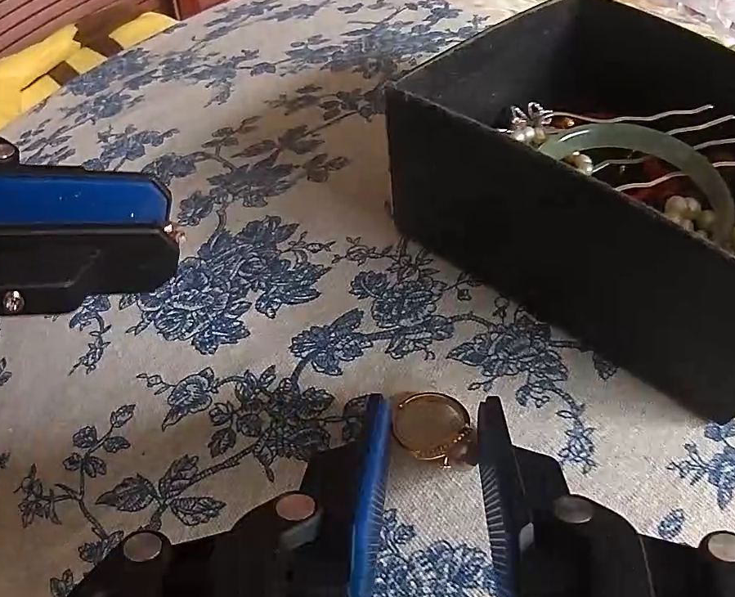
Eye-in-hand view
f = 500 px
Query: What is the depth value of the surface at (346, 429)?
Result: The depth is 5 inches.
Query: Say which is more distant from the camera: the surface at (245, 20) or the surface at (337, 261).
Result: I think the surface at (245, 20).
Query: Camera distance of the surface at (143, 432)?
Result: Estimated at 5 inches.
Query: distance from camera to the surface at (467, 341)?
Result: Maybe 6 inches.
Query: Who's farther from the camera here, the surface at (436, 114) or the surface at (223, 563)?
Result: The surface at (436, 114), I'd say.
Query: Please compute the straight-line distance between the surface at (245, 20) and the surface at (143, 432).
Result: Roughly 11 inches in a straight line.
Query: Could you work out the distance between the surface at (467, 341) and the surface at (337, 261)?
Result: Approximately 2 inches.
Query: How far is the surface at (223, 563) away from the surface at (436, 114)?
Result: It's about 4 inches.
